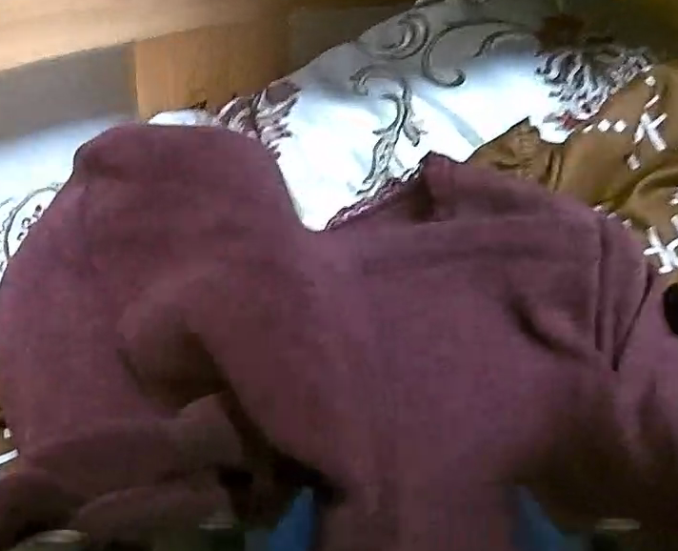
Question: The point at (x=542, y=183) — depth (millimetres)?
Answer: 319 mm

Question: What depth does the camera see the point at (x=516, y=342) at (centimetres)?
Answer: 28.5 cm

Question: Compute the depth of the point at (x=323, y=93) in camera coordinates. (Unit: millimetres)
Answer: 444 mm

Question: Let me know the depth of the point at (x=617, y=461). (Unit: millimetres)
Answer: 242 mm

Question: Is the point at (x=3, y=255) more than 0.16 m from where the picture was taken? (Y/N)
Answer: Y

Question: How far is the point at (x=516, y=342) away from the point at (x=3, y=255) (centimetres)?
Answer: 29.3 cm

